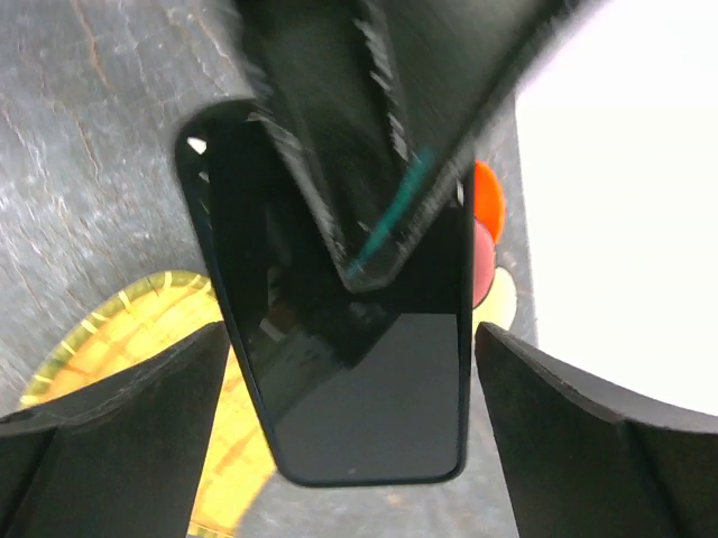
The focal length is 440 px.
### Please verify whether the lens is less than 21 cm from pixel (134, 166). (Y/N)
N.

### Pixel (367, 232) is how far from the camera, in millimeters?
108 mm.

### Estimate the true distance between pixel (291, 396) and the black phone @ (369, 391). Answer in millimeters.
27 mm.

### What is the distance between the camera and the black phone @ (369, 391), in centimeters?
14.7 cm.

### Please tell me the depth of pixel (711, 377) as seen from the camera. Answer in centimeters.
55.8 cm.

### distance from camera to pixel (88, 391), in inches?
3.5 in.

